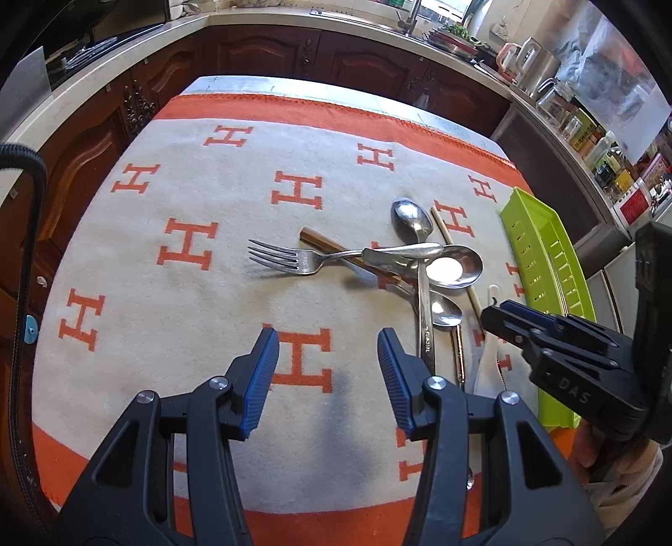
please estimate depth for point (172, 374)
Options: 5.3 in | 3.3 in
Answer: 5.3 in
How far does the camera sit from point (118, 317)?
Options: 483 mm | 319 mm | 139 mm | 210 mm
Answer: 139 mm
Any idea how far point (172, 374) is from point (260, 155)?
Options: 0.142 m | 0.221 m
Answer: 0.221 m
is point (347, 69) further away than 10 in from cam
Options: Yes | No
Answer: Yes
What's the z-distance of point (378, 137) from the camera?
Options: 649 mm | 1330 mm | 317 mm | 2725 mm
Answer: 317 mm
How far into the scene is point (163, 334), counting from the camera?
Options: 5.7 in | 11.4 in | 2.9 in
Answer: 5.7 in
